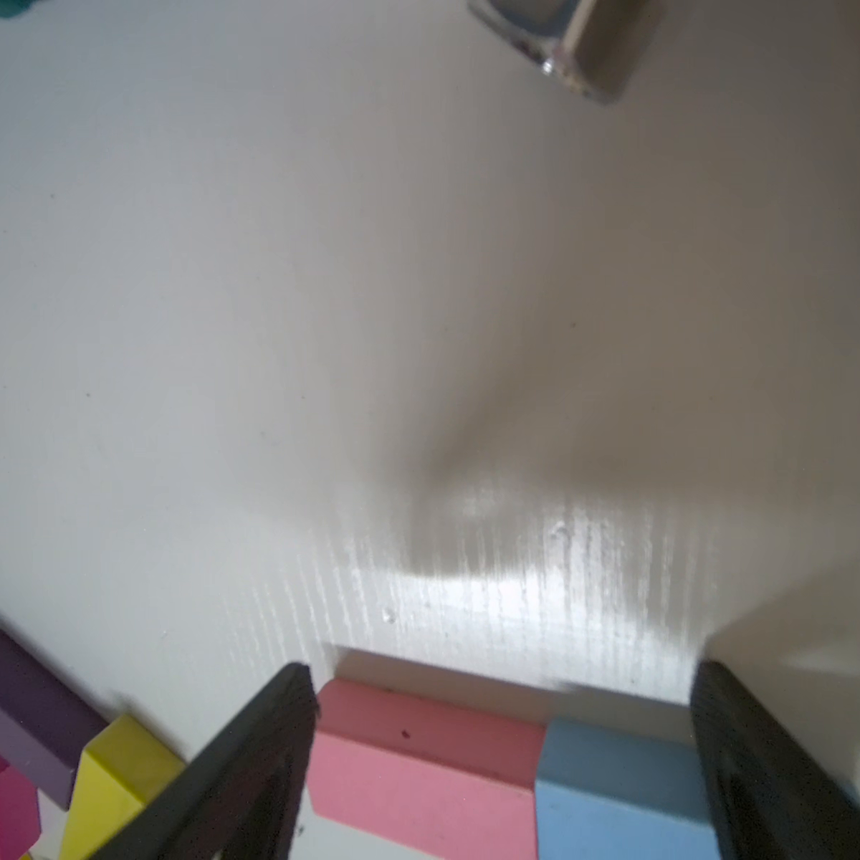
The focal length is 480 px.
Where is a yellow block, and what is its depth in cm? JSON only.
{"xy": [129, 765], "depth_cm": 15.5}
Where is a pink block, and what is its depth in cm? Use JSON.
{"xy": [421, 772], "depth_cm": 10.6}
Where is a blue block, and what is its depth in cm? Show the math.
Location: (621, 786)
Edges: (535, 789), (704, 789)
Span in the image = 704 - 535 = 169 px
Actual span ≈ 3.3 cm
Depth = focal length * actual span / span in the image = 480 * 3.3 / 169 = 9.4 cm
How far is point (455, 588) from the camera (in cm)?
10.8
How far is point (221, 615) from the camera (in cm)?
13.1
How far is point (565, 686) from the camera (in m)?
0.106
